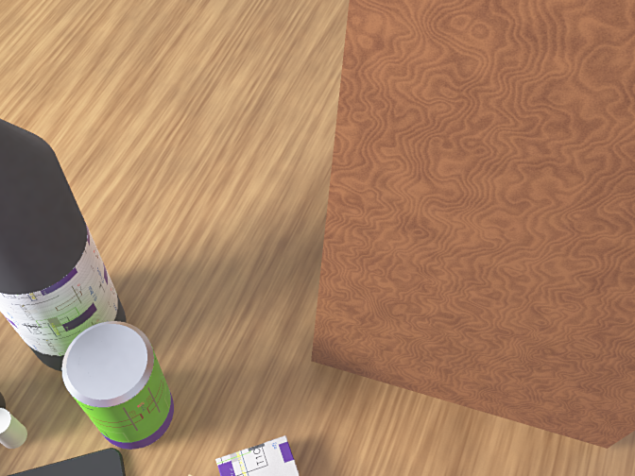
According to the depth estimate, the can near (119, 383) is 490 mm from the camera.
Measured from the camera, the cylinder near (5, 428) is 547 mm away.
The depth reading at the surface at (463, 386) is 586 mm.
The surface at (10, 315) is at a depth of 525 mm.
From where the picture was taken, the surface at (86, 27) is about 845 mm away.
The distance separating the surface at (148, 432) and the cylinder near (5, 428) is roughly 113 mm.
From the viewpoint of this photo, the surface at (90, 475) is 566 mm away.
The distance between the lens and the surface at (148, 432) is 560 mm.
